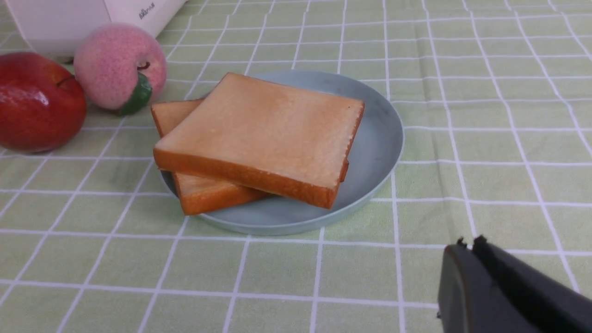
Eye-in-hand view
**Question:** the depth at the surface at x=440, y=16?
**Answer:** ~0.493 m

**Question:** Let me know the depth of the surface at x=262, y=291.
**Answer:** ~0.249 m

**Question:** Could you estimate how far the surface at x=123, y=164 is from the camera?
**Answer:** ~0.347 m

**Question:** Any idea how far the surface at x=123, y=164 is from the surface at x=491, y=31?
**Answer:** ~0.396 m

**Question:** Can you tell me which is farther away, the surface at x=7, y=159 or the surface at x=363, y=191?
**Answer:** the surface at x=7, y=159

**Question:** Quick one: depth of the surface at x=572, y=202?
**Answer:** ~0.278 m

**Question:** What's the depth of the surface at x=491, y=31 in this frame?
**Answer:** ~0.456 m

